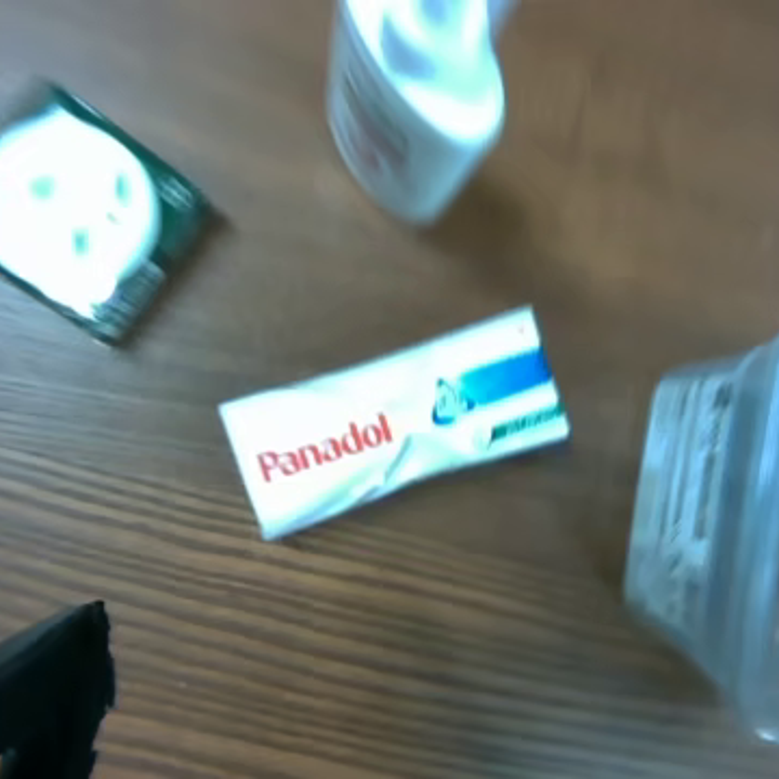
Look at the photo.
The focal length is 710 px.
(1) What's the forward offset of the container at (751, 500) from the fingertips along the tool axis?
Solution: 0.103 metres
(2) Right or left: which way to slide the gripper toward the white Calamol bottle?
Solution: left
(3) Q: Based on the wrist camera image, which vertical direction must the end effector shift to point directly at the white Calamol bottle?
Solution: up
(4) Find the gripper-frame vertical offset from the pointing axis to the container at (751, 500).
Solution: 0.050 metres down
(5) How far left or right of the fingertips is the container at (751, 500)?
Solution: 0.088 metres right
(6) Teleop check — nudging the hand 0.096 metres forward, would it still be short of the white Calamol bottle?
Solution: yes
